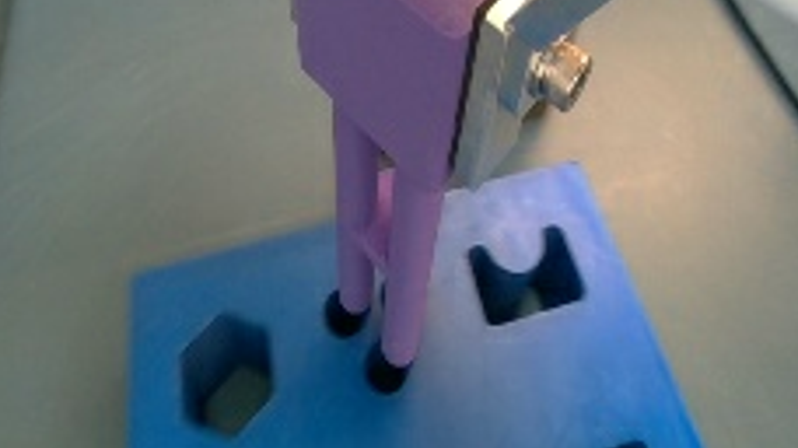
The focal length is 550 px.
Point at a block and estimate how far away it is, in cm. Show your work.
Pixel: (540, 425)
Edge pixels: (131, 393), (677, 393)
Size in pixels = 677 - 131 = 546 px
Real size ≈ 23.3 cm
Depth = focal length × real size / size in pixels = 550 × 23.3 / 546 = 23.5 cm
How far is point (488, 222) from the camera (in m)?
0.271
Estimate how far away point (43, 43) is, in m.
0.393
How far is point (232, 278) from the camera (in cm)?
25.6
